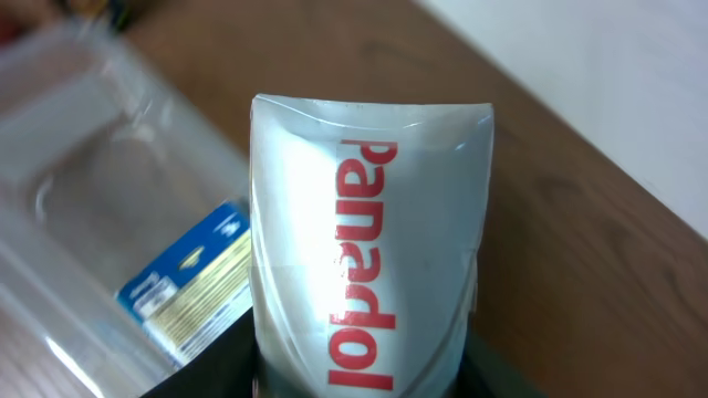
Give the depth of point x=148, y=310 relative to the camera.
Its depth is about 24.7 cm.
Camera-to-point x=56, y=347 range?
Point x=56, y=347 sits about 25.4 cm away.
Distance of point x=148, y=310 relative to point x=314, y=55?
Roughly 27.7 cm in a straight line.
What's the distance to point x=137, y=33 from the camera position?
Maybe 33.7 cm.
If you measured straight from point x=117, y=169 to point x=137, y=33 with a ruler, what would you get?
Close to 13.8 cm.
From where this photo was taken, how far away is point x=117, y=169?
The camera is 29.8 cm from point x=117, y=169.
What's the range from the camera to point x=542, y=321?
Somewhere near 33.9 cm.
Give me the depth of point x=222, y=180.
Somewhere near 31.4 cm.
